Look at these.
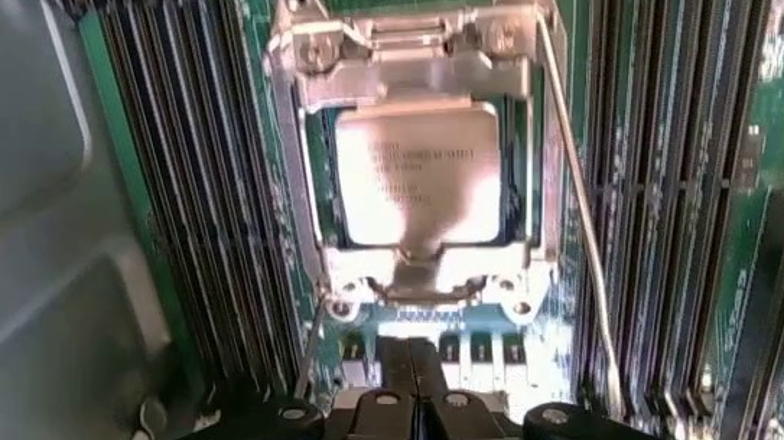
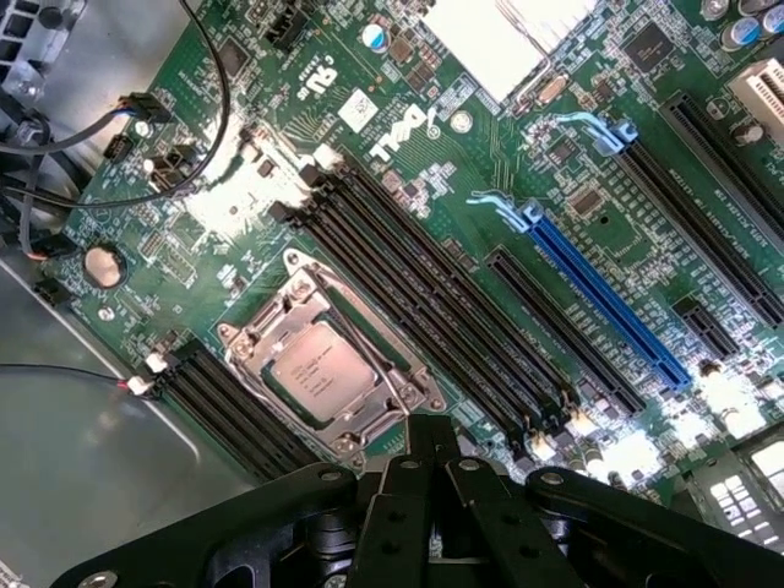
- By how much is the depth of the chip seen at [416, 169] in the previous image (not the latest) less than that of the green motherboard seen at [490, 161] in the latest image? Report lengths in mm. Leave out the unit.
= 37
